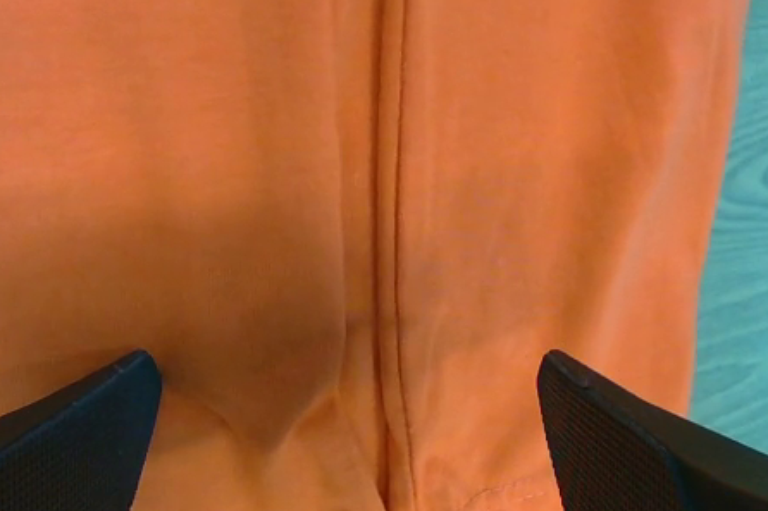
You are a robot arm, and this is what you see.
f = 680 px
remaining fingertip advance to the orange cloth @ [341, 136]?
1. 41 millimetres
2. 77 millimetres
1. 41 millimetres
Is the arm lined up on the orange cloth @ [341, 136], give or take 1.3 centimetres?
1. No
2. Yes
1. No
